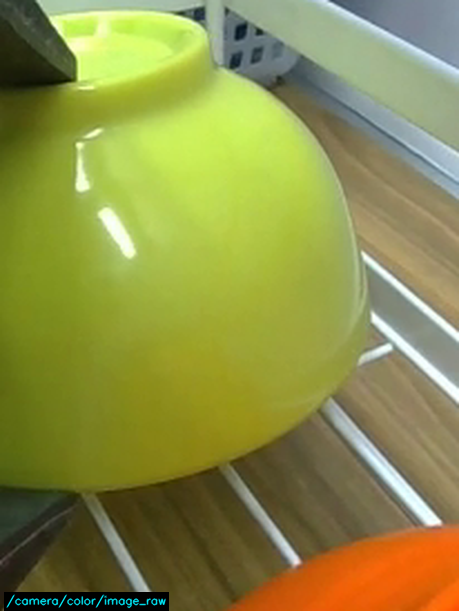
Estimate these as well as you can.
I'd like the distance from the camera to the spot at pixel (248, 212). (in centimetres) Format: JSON {"estimate_cm": 13.4}
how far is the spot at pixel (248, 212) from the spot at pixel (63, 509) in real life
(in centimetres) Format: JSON {"estimate_cm": 5.3}
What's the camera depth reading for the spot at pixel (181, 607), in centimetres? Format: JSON {"estimate_cm": 19.7}
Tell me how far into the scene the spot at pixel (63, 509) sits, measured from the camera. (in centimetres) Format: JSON {"estimate_cm": 13.2}
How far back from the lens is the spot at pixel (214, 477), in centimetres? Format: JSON {"estimate_cm": 22.6}
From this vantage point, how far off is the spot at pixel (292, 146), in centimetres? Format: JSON {"estimate_cm": 14.7}
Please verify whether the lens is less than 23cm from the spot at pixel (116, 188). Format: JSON {"estimate": true}
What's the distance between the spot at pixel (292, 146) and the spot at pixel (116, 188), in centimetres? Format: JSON {"estimate_cm": 3.4}
